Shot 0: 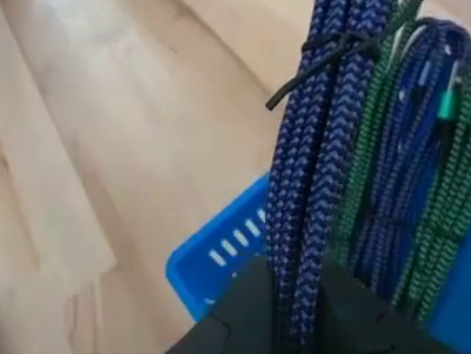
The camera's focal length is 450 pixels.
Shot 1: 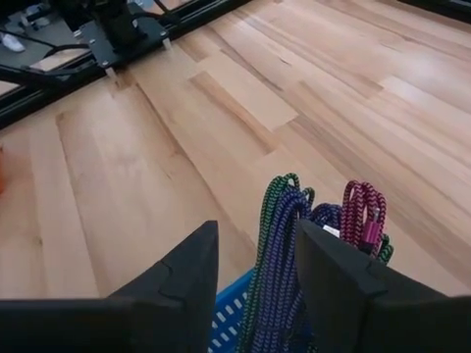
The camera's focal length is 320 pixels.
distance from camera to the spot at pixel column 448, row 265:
0.237 meters.
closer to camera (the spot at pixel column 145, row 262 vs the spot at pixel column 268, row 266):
The spot at pixel column 268, row 266.
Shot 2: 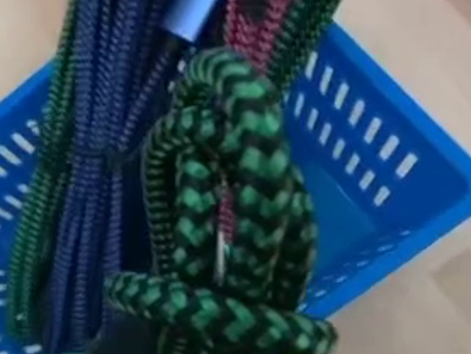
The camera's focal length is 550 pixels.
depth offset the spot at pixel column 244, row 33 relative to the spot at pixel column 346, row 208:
-0.069 meters.
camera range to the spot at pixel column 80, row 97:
0.156 meters.
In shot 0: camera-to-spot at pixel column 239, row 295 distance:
0.080 meters.
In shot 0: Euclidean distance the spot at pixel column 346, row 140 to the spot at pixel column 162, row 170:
0.216 meters.
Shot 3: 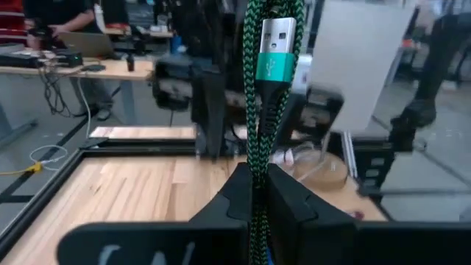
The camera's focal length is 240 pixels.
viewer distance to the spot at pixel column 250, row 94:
0.098 meters.
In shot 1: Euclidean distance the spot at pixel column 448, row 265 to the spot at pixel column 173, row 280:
0.247 meters.
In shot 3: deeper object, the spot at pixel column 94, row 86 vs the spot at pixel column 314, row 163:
The spot at pixel column 94, row 86.
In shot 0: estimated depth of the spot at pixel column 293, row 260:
0.088 meters.
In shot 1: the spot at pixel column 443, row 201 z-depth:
0.269 meters.
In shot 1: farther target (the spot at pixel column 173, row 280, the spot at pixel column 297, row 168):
The spot at pixel column 297, row 168.
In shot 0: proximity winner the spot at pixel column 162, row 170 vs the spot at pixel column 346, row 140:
The spot at pixel column 346, row 140.
